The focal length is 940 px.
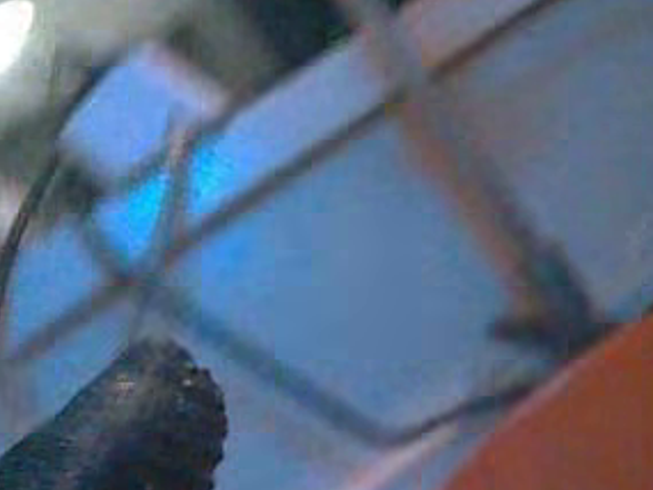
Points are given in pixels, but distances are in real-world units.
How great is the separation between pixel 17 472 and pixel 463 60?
482 millimetres

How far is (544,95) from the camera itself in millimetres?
541

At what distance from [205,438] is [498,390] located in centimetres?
42.5

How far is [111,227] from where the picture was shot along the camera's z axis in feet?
1.556

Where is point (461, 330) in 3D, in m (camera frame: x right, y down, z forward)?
(0.077, 0.049, 0.519)

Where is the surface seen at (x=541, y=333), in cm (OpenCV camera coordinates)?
(10.4, 4.3, 43.7)

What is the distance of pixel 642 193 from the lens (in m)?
0.547

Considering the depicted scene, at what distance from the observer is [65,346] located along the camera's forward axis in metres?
0.484

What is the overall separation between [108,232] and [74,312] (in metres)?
0.045

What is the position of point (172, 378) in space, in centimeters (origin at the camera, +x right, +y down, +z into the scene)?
(-1.5, 1.4, 9.5)

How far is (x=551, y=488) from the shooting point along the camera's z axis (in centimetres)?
30.1

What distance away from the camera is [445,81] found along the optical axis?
0.528 metres

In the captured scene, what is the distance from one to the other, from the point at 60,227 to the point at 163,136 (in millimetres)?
69

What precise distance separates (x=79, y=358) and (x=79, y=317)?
0.022 m

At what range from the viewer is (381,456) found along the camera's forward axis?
0.510 meters

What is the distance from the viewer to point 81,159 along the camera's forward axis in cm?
46.4

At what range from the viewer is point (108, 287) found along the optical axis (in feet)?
1.590
